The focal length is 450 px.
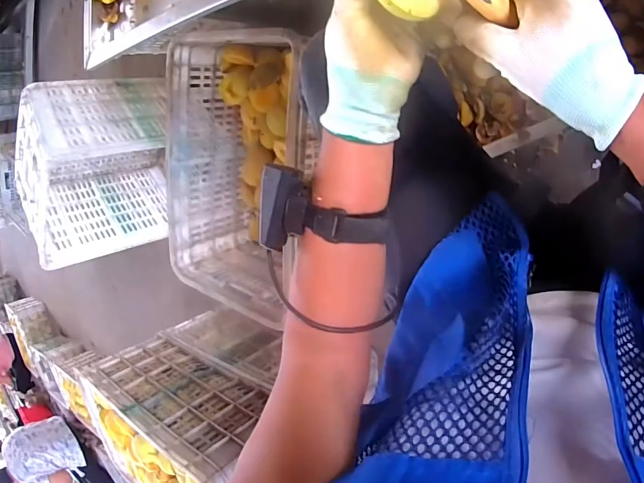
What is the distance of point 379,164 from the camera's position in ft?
1.15

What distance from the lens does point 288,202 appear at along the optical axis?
369mm

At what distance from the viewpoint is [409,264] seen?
17.19 inches

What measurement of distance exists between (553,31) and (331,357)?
0.967 feet

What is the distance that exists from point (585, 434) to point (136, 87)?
121.4 centimetres

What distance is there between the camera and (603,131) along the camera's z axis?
0.737ft

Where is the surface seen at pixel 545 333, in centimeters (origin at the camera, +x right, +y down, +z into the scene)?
(16.3, 7.4, 30.3)

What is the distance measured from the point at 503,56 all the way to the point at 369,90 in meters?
0.10

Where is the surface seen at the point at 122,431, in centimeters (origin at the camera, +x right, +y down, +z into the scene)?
(-44.4, 42.1, 85.1)

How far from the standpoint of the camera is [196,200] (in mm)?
989

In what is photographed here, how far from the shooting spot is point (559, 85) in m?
0.23

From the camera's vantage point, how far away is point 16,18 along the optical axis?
2057 mm

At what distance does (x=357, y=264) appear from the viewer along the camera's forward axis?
0.39 m

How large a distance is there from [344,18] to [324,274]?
20.6 centimetres

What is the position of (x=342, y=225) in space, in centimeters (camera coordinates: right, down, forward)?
(1.7, -1.3, 36.3)

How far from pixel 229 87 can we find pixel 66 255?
0.60 metres

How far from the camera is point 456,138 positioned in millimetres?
417
